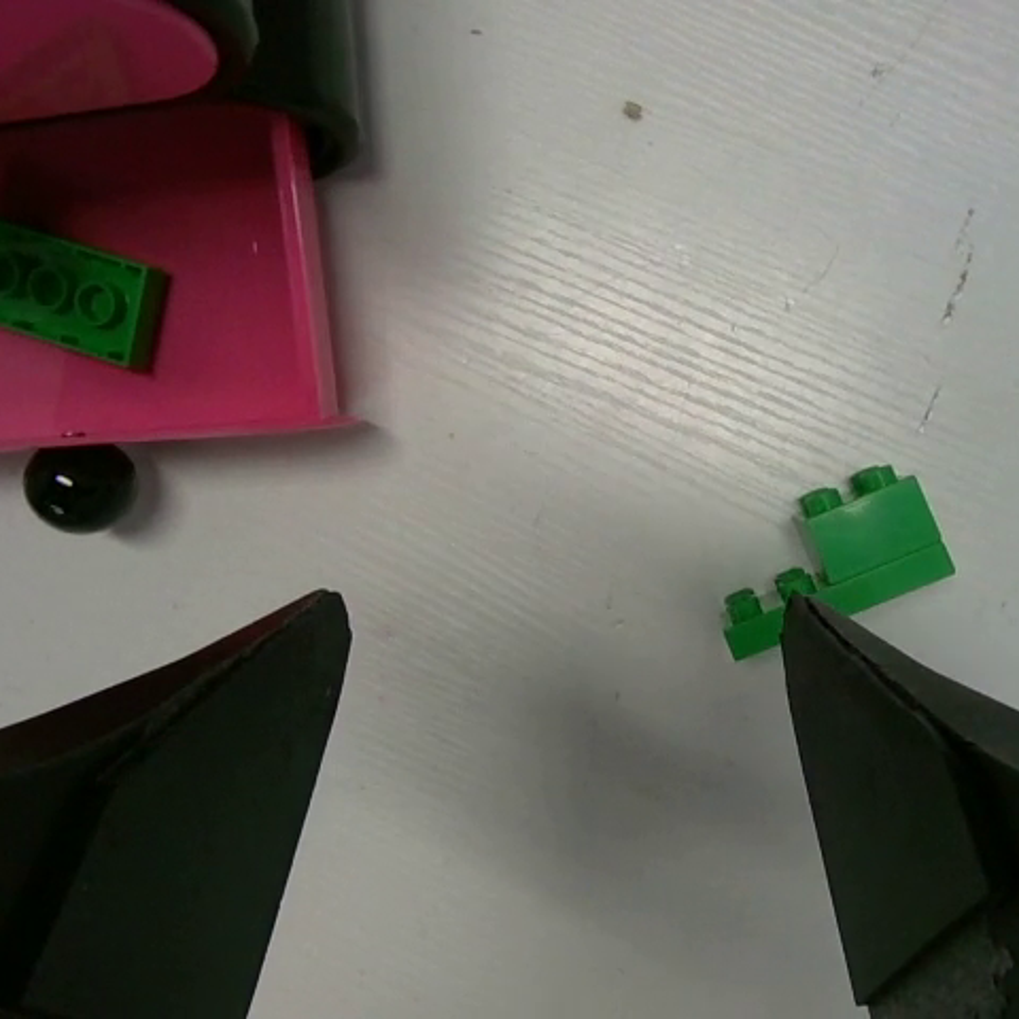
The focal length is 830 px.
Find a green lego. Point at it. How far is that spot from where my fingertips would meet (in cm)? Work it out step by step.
Where the fingertips would meet: pixel (563, 614), depth ≈ 14.9 cm
Green lego: pixel (92, 302), depth ≈ 25.9 cm
Ahead = object depth − fingertip depth = 25.9 − 14.9 = 11.0 cm
Right of the fingertips ≈ -15.3 cm
Down from the fingertips ≈ -8.6 cm
Total distance = √(ahead² + right² + down²) = √(11.0² + (-15.3)² + (-8.6)²) = 20.7 cm
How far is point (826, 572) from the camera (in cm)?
22.4
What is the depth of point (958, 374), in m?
0.25
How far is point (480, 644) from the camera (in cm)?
26.8
